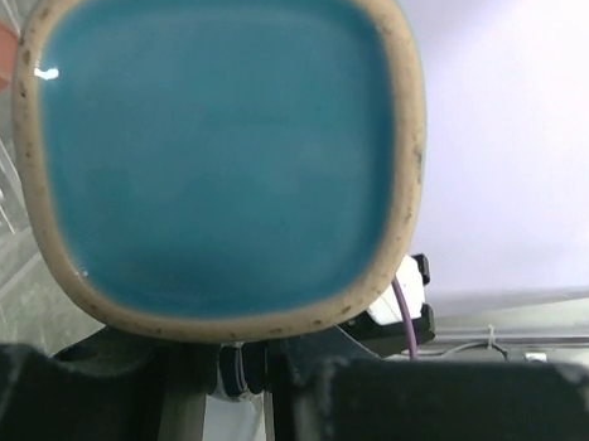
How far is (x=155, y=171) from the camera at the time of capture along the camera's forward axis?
61 mm

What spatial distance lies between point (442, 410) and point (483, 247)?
3.087ft

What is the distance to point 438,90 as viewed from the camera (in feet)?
2.506

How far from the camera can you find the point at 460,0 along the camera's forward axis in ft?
2.271

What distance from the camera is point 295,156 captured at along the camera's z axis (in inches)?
2.45

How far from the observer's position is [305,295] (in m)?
0.068

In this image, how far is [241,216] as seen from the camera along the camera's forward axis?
0.211 feet

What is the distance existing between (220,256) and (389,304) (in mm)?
445

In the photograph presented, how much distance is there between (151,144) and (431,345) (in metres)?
0.994

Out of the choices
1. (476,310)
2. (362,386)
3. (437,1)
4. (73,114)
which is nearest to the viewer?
(362,386)

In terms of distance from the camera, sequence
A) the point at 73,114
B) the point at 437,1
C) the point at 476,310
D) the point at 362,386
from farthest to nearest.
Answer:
1. the point at 476,310
2. the point at 437,1
3. the point at 73,114
4. the point at 362,386

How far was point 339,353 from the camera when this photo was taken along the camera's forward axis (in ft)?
0.249

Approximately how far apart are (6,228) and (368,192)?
1.955ft

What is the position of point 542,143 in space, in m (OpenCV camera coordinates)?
(0.386, -0.122, 0.792)

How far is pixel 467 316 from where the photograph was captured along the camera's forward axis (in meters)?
0.996

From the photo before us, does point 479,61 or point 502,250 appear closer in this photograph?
point 479,61

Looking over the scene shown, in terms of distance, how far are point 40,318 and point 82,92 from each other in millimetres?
617

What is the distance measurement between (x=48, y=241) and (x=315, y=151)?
3.7 centimetres

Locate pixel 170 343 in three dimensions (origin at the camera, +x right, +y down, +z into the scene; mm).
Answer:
(-20, 20, 78)

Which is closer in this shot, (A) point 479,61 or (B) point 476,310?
(A) point 479,61

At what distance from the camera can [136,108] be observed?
5.9 cm

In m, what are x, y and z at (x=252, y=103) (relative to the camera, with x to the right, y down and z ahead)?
(-0.005, -0.014, 0.060)
